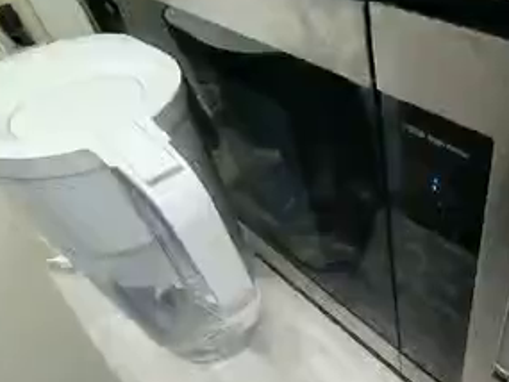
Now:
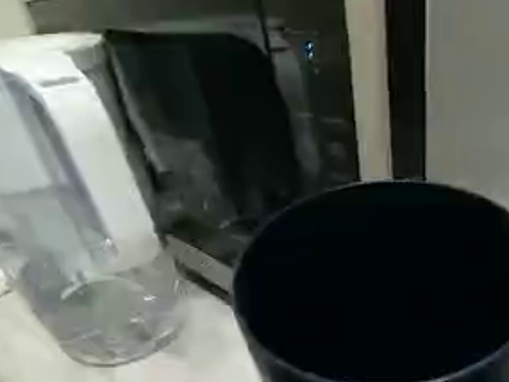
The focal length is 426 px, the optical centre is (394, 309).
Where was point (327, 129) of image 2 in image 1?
[444, 248]
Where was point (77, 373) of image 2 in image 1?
[179, 368]
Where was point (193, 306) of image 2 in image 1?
[270, 294]
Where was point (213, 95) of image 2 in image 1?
[308, 155]
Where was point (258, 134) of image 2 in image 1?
[358, 209]
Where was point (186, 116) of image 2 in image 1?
[271, 152]
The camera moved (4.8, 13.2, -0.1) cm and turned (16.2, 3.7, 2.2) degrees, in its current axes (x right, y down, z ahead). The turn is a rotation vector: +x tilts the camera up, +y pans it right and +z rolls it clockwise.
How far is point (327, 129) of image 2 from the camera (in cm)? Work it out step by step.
Match in image 1: (444, 248)
Lens distortion: small
Corrected for the turn = (444, 248) rotated by (-16.2, -3.7, -2.2) degrees = (416, 368)
Disparity in y = 368 - 129 = 239 px
Pixels from centre = 368 - 309 = 59 px
Depth = (focal length * move down - pixels from centre * move ahead) / disparity = (426 * 13.2 - 59 * (-0.1)) / 239 = (5623.2 - (-5.9)) / 239 = 5629.1 / 239 = 23.6 cm
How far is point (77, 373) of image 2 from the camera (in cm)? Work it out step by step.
Match in image 1: (179, 368)
Lens distortion: small
Corrected for the turn = (179, 368) rotated by (-16.2, -3.7, -2.2) degrees = (127, 515)
Disparity in y = 515 - 373 = 142 px
Pixels from centre = 515 - 309 = 206 px
Depth = (focal length * move down - pixels from centre * move ahead) / disparity = (426 * 13.2 - 206 * (-0.1)) / 142 = (5623.2 - (-20.6)) / 142 = 5643.8 / 142 = 39.7 cm
